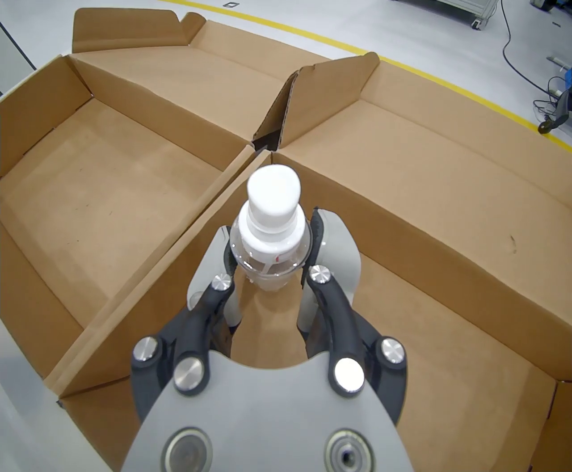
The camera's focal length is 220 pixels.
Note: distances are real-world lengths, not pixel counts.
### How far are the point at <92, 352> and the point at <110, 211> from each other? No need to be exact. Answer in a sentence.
That's roughly 16cm.

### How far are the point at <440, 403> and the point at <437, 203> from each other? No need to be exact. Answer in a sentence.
That's roughly 16cm.

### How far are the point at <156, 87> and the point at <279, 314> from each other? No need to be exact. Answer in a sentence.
That's roughly 25cm.

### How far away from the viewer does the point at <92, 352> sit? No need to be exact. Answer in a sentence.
The depth is 12cm.

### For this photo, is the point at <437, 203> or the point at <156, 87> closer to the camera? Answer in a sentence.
It's the point at <437, 203>.

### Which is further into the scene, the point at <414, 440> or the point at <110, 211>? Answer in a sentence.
The point at <110, 211> lies farther out.

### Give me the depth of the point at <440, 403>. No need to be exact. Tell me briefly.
Looks like 15cm.

